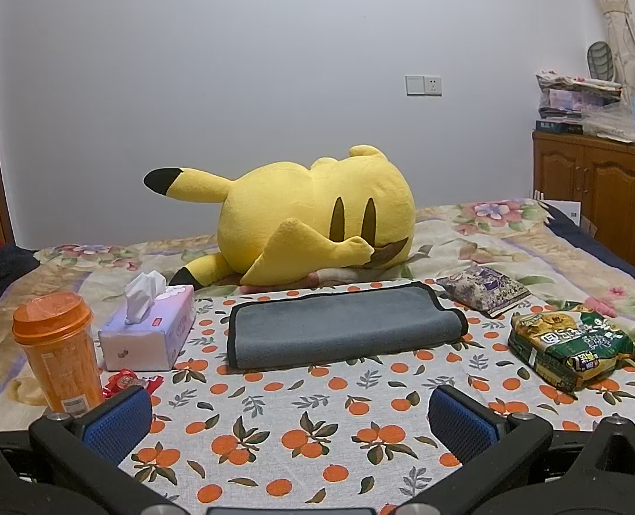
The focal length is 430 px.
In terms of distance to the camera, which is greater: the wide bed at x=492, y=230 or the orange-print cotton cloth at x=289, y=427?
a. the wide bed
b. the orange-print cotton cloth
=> a
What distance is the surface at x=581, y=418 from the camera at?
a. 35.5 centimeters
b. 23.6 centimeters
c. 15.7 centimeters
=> a
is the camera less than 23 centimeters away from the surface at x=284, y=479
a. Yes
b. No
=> b
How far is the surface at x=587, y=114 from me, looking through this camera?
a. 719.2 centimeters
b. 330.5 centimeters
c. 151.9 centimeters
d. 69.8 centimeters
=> c
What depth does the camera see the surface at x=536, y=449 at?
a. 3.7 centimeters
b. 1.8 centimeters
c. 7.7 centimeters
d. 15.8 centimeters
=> c
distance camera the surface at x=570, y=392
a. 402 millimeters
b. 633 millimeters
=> a
